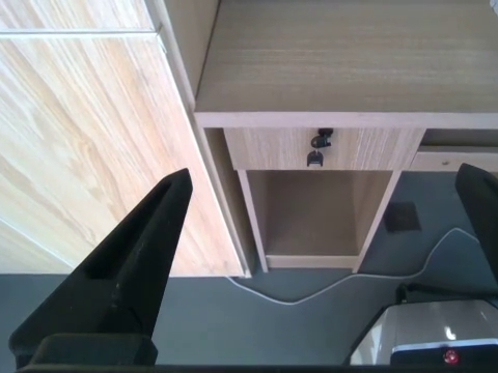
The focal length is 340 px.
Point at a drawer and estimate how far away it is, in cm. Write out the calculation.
Position in the image: (266, 148)
Opposite edges: (229, 148), (416, 148)
Span in pixels = 416 - 229 = 187 px
Real span ≈ 28.4 cm
Distance = focal length · real span / span in pixels = 340 · 28.4 / 187 = 51.6 cm
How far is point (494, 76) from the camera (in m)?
0.48
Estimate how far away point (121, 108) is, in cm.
43.4
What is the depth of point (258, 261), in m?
1.05
